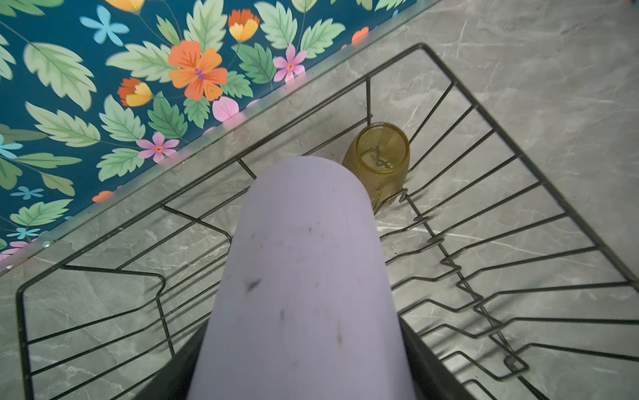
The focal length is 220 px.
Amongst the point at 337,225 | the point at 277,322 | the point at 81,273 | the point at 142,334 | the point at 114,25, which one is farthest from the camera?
the point at 81,273

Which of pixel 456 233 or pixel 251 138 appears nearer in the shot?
pixel 456 233

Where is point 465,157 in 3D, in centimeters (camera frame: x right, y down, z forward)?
(20.8, -5.5, 29.0)

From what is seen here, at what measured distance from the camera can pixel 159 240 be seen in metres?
0.330

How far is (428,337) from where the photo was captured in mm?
239

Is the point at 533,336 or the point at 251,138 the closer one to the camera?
the point at 533,336

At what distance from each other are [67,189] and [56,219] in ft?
0.257

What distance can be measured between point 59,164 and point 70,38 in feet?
0.564

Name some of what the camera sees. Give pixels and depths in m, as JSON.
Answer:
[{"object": "lilac tumbler", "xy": [304, 277], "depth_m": 0.072}]

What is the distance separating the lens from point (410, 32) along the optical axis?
0.348m

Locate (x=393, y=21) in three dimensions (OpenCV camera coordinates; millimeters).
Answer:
(142, -276, 363)

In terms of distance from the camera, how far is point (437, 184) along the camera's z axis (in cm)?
28.8

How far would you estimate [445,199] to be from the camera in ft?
0.925

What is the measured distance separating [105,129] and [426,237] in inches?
17.18

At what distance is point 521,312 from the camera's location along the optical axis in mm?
244

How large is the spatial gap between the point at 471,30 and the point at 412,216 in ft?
0.928

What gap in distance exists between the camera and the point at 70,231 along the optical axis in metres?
0.363

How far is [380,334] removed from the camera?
0.068 m
